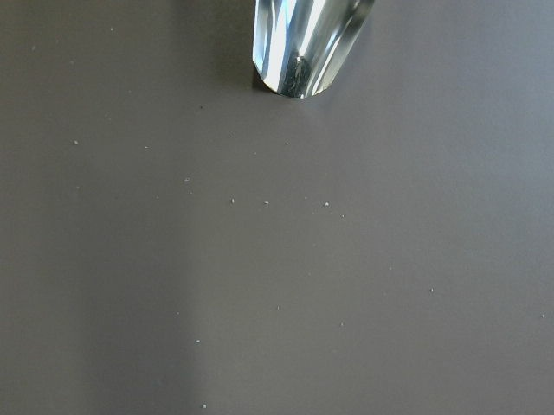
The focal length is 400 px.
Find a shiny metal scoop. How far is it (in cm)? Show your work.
Location: (305, 38)
Opposite edges: (253, 49), (350, 49)
Apparent size = 350 - 253 = 97 px
Physical size ≈ 8.0 cm
Distance from the camera = focal length · physical size / apparent size = 400 · 8.0 / 97 = 33.0 cm
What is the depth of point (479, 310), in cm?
36.2
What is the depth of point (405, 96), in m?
0.355
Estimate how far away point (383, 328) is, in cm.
35.4
